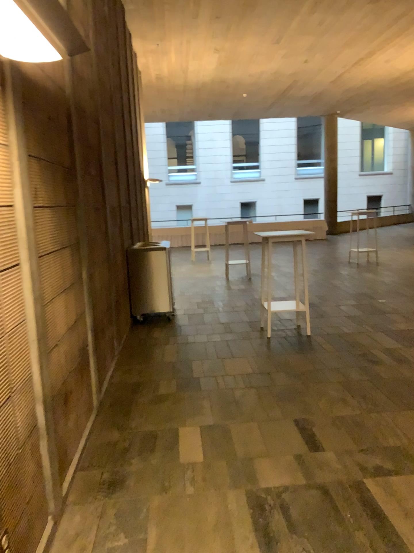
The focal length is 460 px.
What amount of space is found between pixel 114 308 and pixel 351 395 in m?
2.48

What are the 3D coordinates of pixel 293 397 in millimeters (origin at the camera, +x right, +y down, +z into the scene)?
(685, 997, 3623)

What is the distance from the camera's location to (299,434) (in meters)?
3.05

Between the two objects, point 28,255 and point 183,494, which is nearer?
point 28,255

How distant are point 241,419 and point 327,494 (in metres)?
0.97

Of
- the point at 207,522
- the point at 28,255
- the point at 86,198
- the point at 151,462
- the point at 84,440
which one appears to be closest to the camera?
the point at 28,255

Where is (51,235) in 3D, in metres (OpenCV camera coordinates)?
(-0.85, -0.19, 2.55)

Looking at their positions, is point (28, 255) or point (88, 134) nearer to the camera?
point (28, 255)

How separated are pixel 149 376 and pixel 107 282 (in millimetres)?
1000

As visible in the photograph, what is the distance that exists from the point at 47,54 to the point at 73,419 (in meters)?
2.13

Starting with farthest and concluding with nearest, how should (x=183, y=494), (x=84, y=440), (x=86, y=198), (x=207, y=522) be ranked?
1. (x=86, y=198)
2. (x=84, y=440)
3. (x=183, y=494)
4. (x=207, y=522)

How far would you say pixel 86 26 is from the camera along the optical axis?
158 cm

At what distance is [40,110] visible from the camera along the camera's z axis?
8.11 ft

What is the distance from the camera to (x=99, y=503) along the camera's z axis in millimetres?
2443

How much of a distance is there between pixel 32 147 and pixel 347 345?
11.9ft

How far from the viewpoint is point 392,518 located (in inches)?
88.0

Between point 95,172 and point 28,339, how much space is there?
2.37 meters

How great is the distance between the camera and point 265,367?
431 cm

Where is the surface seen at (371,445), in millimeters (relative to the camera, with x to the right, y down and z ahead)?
(1027, 1086, 2871)

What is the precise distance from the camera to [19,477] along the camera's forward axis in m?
1.89

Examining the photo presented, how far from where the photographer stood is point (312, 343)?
488 centimetres

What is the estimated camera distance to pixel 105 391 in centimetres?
393

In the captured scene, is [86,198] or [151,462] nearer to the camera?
[151,462]
